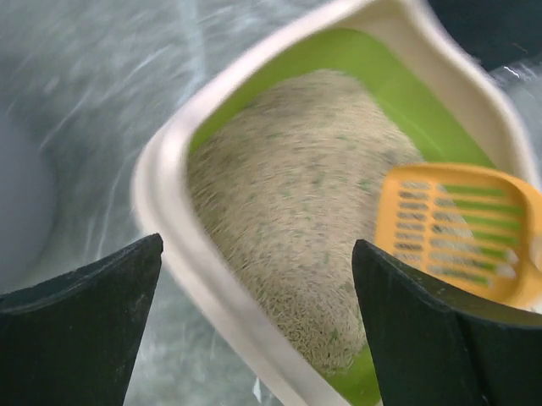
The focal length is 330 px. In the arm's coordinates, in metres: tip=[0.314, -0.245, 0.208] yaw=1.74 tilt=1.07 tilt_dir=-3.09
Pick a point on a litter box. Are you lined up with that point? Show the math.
Litter box: pixel (390, 44)
Where the gripper would land if lowered vertically: (228, 254)
Error right in the image ~ 0.131 m
Error up in the image ~ 0.183 m
Image right, in the arm's axes = (cos(yaw), sin(yaw)) = (cos(1.74), sin(1.74)) = (-0.168, 0.986)
Image up, in the arm's axes = (-sin(yaw), cos(yaw)) = (-0.986, -0.168)
Move = error right * image right + error up * image up = 0.131 * (-0.168, 0.986) + 0.183 * (-0.986, -0.168) = (-0.202, 0.098) m
Target = tip + move = (0.314, -0.245) + (-0.202, 0.098) = (0.112, -0.147) m
Distance to move = sqrt((-0.202)**2 + 0.098**2) = 0.225 m
Lined up (within 0.02 m)? 0.225 >= 0.02, so no
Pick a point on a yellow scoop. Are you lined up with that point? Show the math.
Yellow scoop: pixel (463, 223)
Where the gripper would land if lowered vertically: (228, 254)
Error right in the image ~ 0.167 m
Error up in the image ~ 0.022 m
Image right, in the arm's axes = (cos(yaw), sin(yaw)) = (cos(1.74), sin(1.74)) = (-0.168, 0.986)
Image up, in the arm's axes = (-sin(yaw), cos(yaw)) = (-0.986, -0.168)
Move = error right * image right + error up * image up = 0.167 * (-0.168, 0.986) + 0.022 * (-0.986, -0.168) = (-0.050, 0.161) m
Target = tip + move = (0.314, -0.245) + (-0.050, 0.161) = (0.264, -0.084) m
Distance to move = sqrt((-0.050)**2 + 0.161**2) = 0.169 m
Lined up (within 0.02 m)? 0.169 >= 0.02, so no
